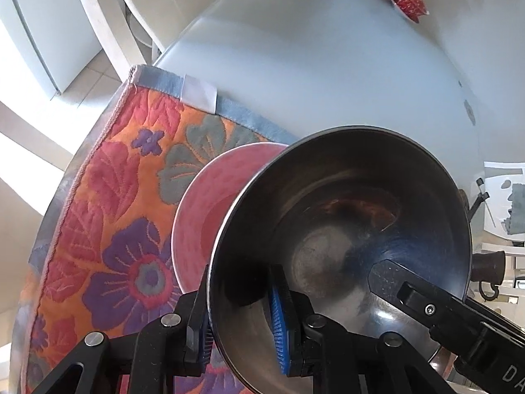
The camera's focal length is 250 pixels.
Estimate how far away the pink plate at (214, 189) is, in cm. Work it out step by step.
Real size ≈ 9.1 cm
Opposite edges: (174, 267), (251, 144)
Size in the image = √((251 - 174)² + (267 - 144)²) = 145 px
Distance from the camera = focal length × real size / size in the image = 250 × 9.1 / 145 = 15.7 cm
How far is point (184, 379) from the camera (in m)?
0.18
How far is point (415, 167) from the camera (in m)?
0.10
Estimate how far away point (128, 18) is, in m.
0.22
